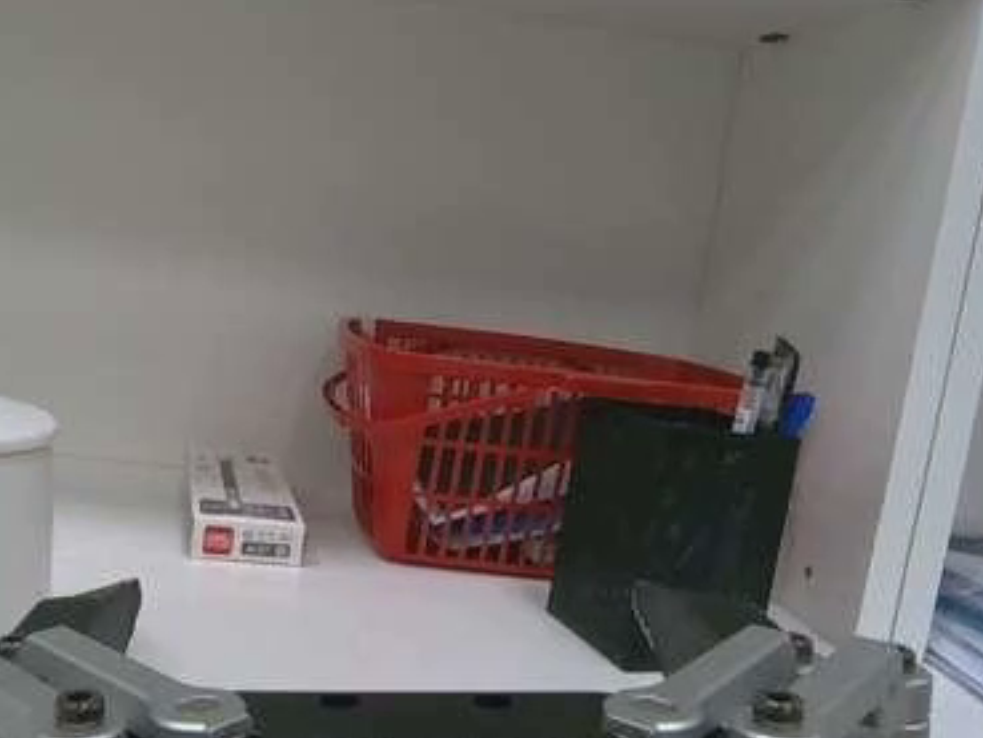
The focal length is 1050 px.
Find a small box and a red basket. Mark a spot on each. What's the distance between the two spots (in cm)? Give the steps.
Small box: pixel (241, 507), depth: about 54.4 cm
Red basket: pixel (454, 414), depth: about 52.4 cm
Offset across the image: about 12.0 cm
Depth offset = 54.4 - 52.4 = 2.0 cm
Straight-line distance = sqrt(offset across the image^2 + depth offset^2) = sqrt(12.0^2 + 2.0^2) = 12.2 cm
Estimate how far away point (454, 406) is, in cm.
52.6
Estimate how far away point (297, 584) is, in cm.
50.7
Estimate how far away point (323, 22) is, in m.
0.672
